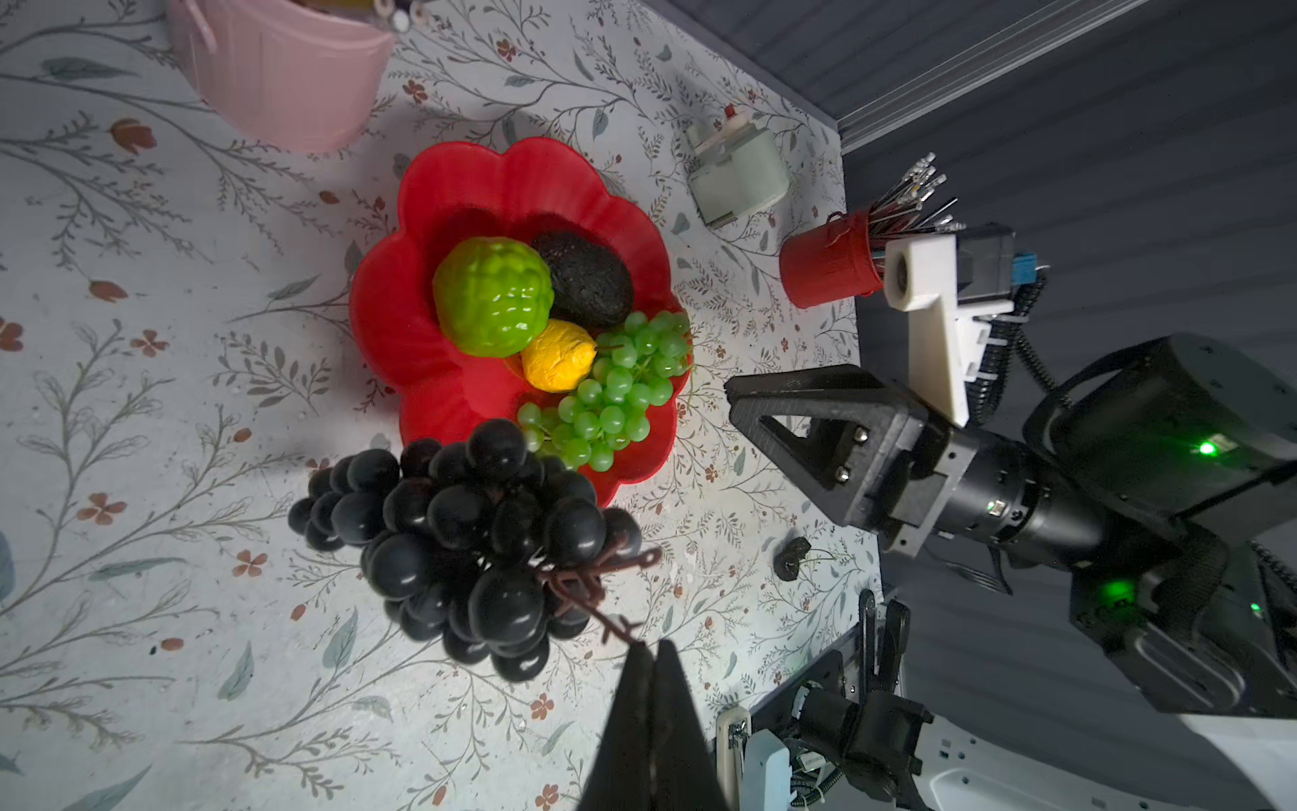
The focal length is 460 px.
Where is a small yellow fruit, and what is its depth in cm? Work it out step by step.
Position in the image: (561, 353)
Edge pixels: (534, 386), (584, 329)
Span in pixels = sqrt((584 - 534)**2 + (386 - 329)**2) = 76 px
Real span ~ 5.3 cm
Distance from the camera = focal length * real span / span in pixels = 460 * 5.3 / 76 = 32.1 cm
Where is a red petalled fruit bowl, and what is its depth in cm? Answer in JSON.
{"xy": [524, 192], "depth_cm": 33.6}
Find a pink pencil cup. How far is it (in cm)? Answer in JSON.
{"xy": [286, 65], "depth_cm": 20.7}
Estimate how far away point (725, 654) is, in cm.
48.3
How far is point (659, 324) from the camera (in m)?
0.360
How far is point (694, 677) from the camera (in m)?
0.452
